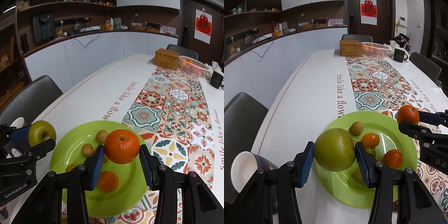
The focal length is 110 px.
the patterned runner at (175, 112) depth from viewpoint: 0.296 m
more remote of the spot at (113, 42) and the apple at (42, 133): the spot at (113, 42)
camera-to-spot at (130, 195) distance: 0.140 m
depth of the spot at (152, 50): 1.423 m
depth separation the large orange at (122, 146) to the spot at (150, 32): 1.137 m
